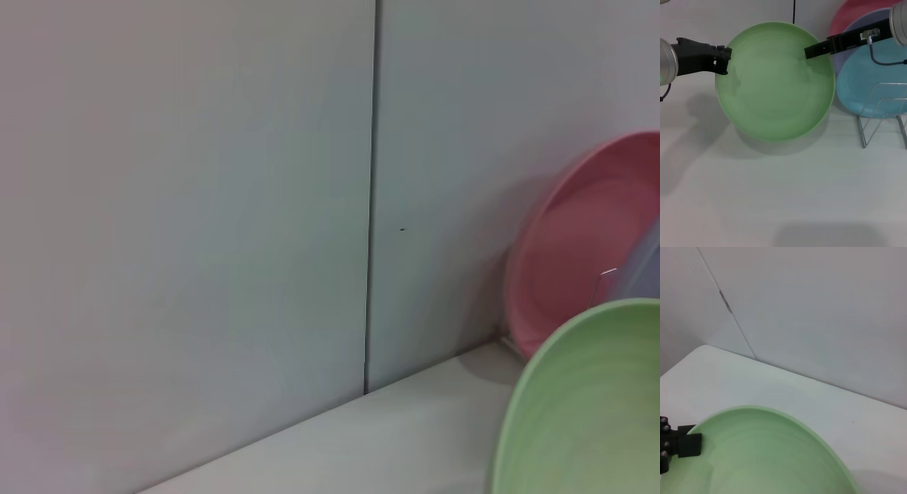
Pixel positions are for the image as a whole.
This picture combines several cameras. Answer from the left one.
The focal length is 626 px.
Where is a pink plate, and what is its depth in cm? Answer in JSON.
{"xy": [576, 248], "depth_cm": 47.8}
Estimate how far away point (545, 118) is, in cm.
45.7
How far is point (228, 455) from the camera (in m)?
0.442
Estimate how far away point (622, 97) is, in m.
0.492
